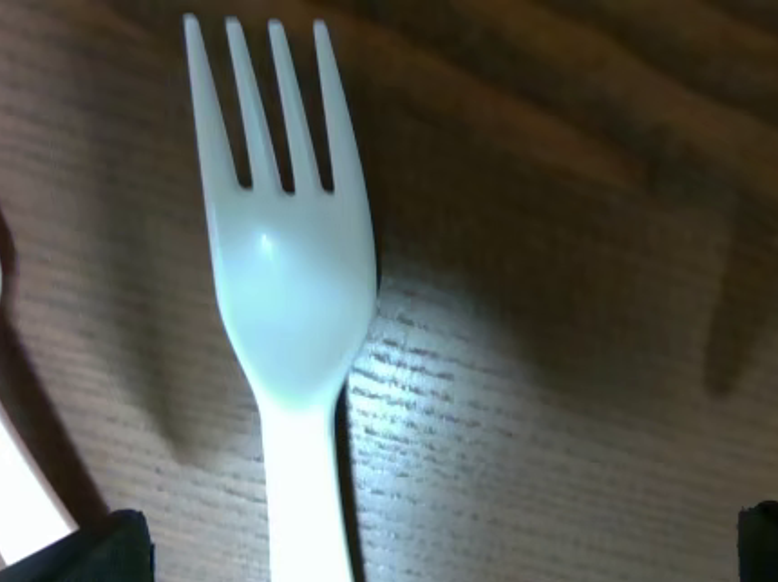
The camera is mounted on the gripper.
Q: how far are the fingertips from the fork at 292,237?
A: 2.1 in
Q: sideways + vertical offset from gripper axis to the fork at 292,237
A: 1.0 in to the left / 1.7 in up
